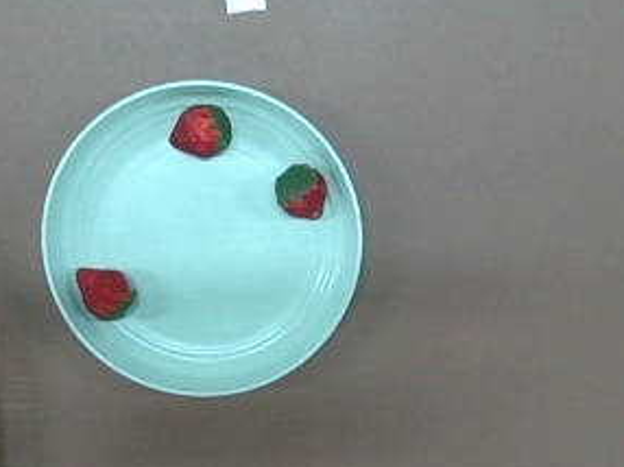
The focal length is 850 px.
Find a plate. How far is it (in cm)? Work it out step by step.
Location: (204, 238)
Opposite edges: (42, 238), (363, 238)
Size in pixels = 363 - 42 = 321 px
True size ~ 19.9 cm
Distance from the camera = focal length * true size / size in pixels = 850 * 19.9 / 321 = 52.7 cm
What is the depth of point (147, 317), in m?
0.552
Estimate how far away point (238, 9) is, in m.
0.519
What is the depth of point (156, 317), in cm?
55.2
